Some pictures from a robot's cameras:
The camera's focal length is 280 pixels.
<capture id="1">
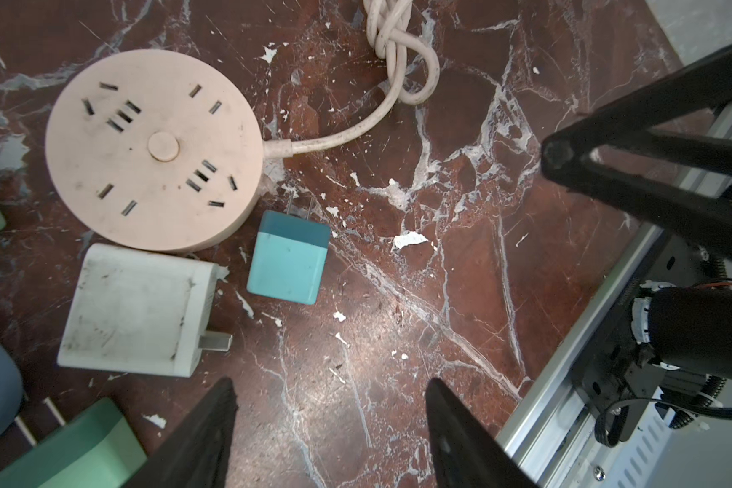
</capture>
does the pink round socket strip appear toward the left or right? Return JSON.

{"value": "left"}

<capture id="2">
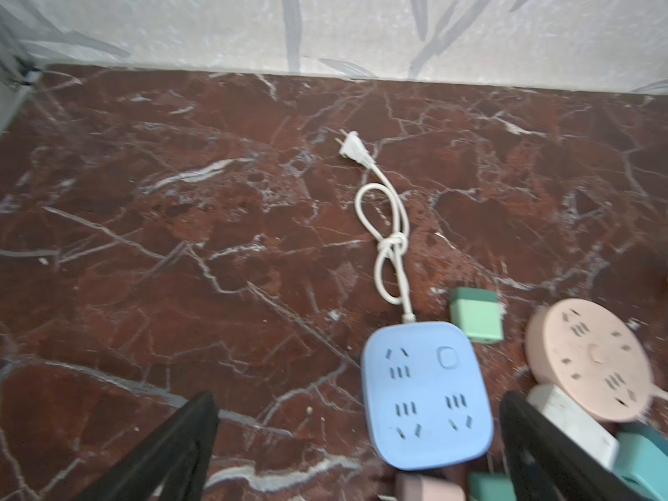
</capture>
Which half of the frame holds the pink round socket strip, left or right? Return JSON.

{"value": "right"}

